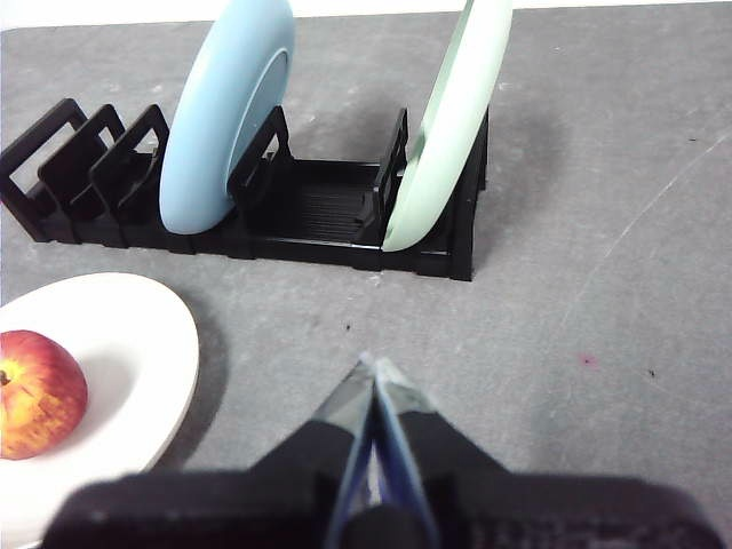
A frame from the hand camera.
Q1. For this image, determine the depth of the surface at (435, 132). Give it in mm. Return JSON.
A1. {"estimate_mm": 265}

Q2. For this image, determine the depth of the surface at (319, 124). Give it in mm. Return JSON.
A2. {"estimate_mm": 555}

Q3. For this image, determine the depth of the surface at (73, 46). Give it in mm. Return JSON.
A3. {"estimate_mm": 786}

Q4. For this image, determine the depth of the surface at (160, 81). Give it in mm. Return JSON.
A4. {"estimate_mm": 666}

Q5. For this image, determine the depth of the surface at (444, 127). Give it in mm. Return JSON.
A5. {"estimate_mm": 265}

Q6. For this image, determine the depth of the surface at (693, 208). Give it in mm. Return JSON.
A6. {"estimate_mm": 400}

